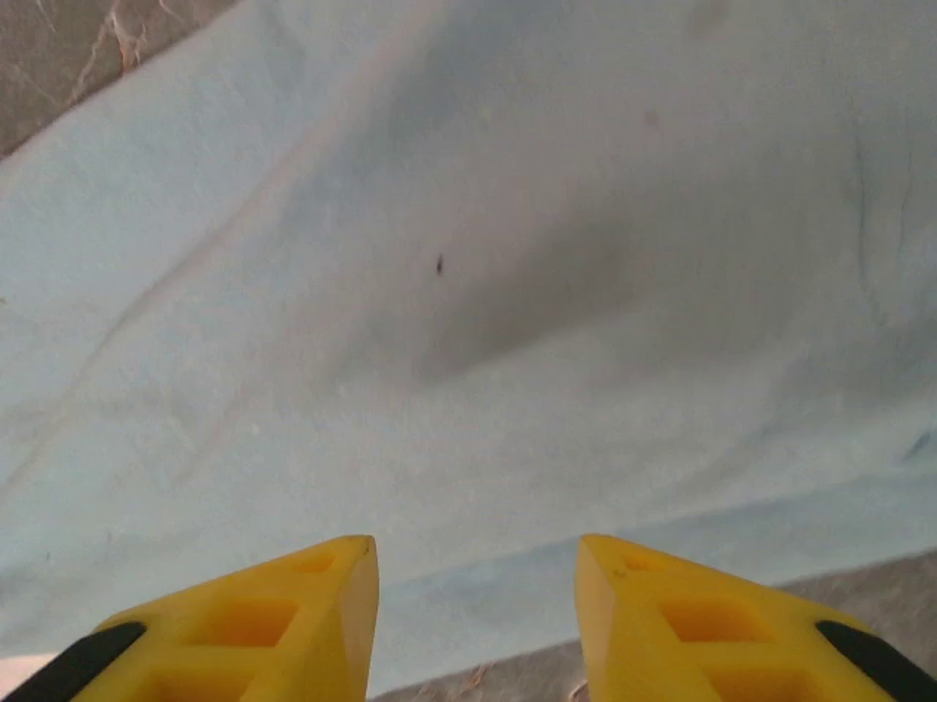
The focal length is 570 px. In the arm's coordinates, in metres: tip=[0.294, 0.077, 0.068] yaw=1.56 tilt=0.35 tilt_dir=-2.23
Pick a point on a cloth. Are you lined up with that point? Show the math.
Cloth: at (486, 281)
Where the gripper would land: (536, 436)
Offset right in the image ≈ -0.013 m
Offset up in the image ≈ 0.038 m
Image right, in the arm's axes = (cos(yaw), sin(yaw)) = (cos(1.56), sin(1.56)) = (0.011, 1.000)
Image up, in the arm's axes = (-sin(yaw), cos(yaw)) = (-1.000, 0.011)
Move = offset right · image right + offset up · image up = -0.013 · (0.011, 1.000) + 0.038 · (-1.000, 0.011) = (-0.038, -0.013) m
Goal = tip + move = (0.294, 0.077) + (-0.038, -0.013) = (0.256, 0.064) m
Length of the move = √((-0.038)² + (-0.013)²) = 0.040 m
Lined up (within 0.02 m)? 0.040 ≥ 0.02, so no
